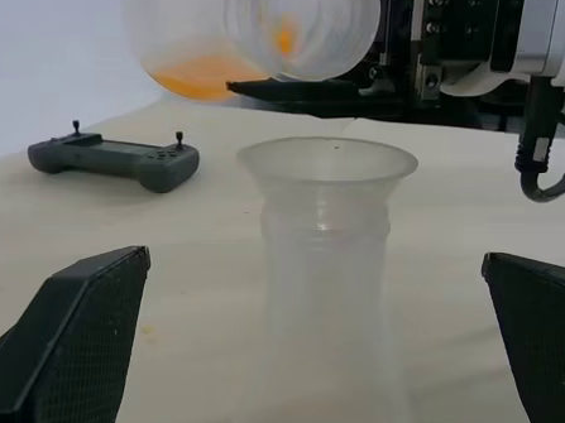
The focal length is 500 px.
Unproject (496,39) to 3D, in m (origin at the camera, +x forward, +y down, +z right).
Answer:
(0.188, -0.064, 0.080)

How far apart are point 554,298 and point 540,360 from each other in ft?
0.036

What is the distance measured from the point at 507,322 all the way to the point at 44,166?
619 mm

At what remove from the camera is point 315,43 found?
0.194 metres

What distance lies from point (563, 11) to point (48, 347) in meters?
0.198

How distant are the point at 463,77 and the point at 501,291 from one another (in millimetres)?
134

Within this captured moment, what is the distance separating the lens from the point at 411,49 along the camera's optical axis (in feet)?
0.651

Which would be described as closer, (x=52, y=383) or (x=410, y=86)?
(x=52, y=383)

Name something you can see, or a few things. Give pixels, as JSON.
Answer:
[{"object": "handheld controller", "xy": [114, 160]}]

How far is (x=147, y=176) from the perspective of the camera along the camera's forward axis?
553 millimetres

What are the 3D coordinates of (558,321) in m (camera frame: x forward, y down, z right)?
(0.076, 0.017, 0.043)

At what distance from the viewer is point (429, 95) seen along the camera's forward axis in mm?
205

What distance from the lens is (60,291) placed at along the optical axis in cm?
7.1

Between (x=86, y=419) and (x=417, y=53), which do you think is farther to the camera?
(x=417, y=53)

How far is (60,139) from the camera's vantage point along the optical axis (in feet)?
2.024

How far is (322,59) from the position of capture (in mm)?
195

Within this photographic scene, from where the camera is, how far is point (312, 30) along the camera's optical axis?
19.3cm
